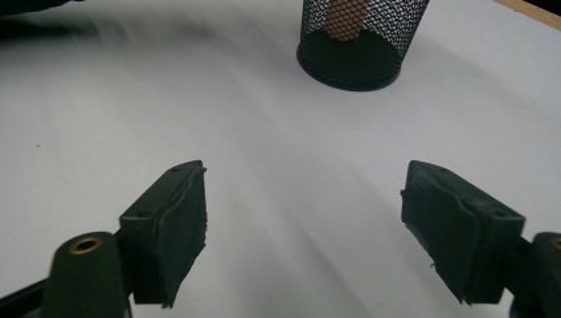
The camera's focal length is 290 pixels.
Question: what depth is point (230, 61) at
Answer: about 21.9 cm

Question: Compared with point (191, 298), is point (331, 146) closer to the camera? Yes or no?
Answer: no

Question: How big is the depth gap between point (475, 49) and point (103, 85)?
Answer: about 5.8 cm

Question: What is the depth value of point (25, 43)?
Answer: about 22.0 cm

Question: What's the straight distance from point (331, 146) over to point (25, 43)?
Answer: about 24.6 cm

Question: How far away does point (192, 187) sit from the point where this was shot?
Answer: about 8.3 cm

